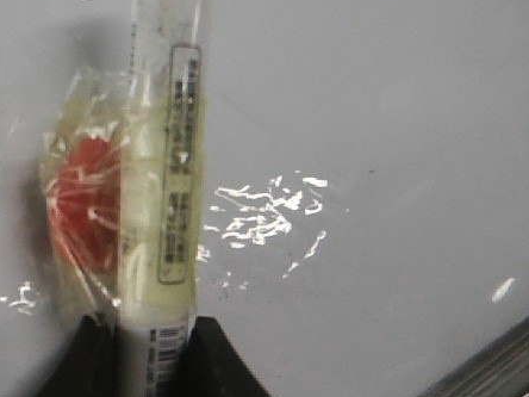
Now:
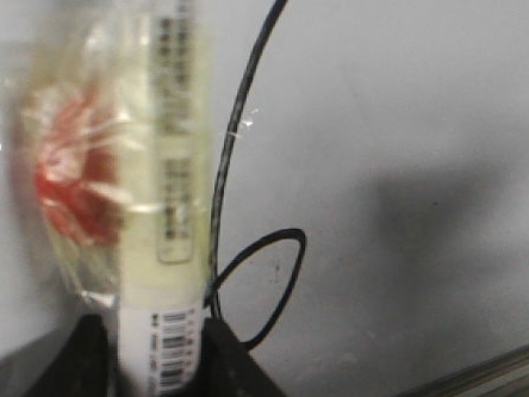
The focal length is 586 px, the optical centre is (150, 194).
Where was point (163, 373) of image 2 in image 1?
moved
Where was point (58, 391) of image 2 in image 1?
on the gripper
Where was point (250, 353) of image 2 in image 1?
on the gripper
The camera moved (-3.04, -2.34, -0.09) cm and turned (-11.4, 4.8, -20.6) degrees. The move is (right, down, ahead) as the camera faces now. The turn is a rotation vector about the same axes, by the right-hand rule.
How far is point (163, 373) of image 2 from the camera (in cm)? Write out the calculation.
Match in image 1: it moved, so can't triangulate
Depth by eye ≈ 10.5 cm
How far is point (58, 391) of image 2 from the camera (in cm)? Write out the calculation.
Match in image 1: it moves with the camera, so can't triangulate
Depth by eye ≈ 9.2 cm
